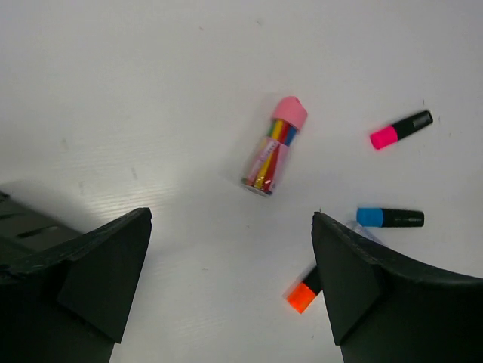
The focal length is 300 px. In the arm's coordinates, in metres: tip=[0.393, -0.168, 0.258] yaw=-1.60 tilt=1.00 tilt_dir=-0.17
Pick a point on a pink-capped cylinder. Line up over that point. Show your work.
Pink-capped cylinder: pixel (262, 175)
Going straight down, the gripper lands at: (198, 215)
Offset right in the picture ≈ 0.073 m
Offset up in the picture ≈ 0.048 m
Picture right, in the arm's axes = (cos(yaw), sin(yaw)) = (cos(-1.60), sin(-1.60)) = (-0.029, -1.000)
Picture up, in the arm's axes = (-sin(yaw), cos(yaw)) = (1.000, -0.029)
Move = offset right * picture right + offset up * picture up = 0.073 * (-0.029, -1.000) + 0.048 * (1.000, -0.029) = (0.046, -0.074) m
Goal = tip + move = (0.393, -0.168) + (0.046, -0.074) = (0.439, -0.242) m
Distance to move = sqrt(0.046^2 + (-0.074)^2) = 0.087 m
Lined up before the move (within 0.02 m)? 0.087 >= 0.02, so no
